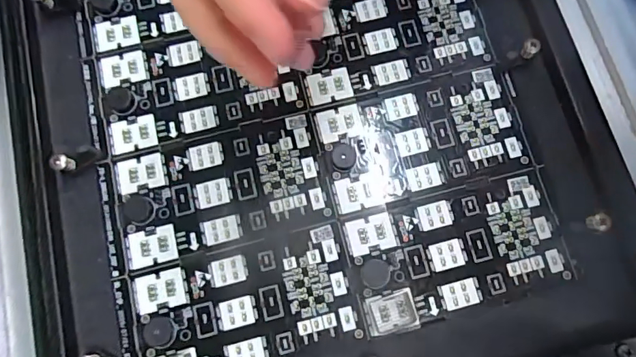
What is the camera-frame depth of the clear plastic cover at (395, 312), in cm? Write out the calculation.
Edge pixels: (365, 320), (415, 306)
Actual size across the view ≈ 2.3 cm
Size in the image = √((415 − 365)² + (320 − 306)²) = 52 px
Focal length ≈ 450 px
Depth = focal length × actual size / size in the image = 450 × 2.3 / 52 = 19.9 cm
